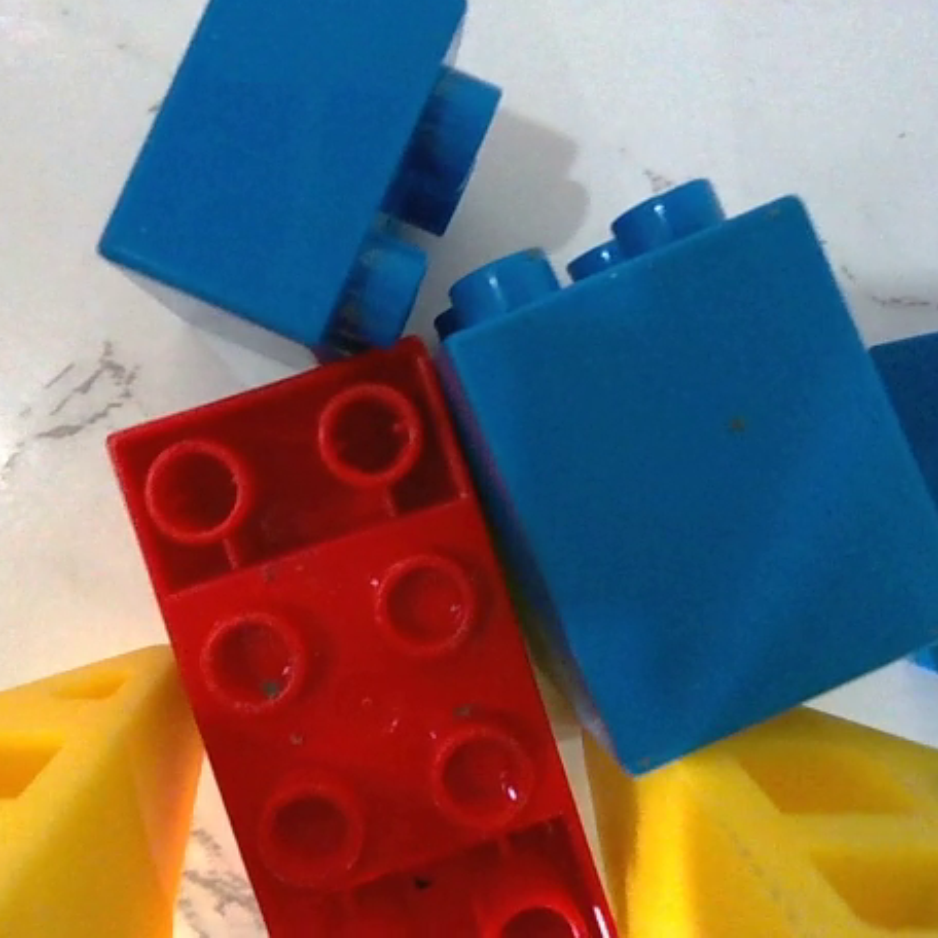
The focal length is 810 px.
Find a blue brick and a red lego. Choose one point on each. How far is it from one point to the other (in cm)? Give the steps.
Blue brick: at (727, 546), depth ≈ 6.4 cm
Red lego: at (356, 671), depth ≈ 7.2 cm
Gap in the image plane ≈ 3.2 cm
Depth gap = 7.2 − 6.4 = 0.8 cm
Total distance = √(gap in the image plane² + depth gap²) = √(3.2² + 0.8²) = 3.3 cm
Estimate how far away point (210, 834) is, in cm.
9.3
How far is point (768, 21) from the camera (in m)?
0.10
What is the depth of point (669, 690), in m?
0.06
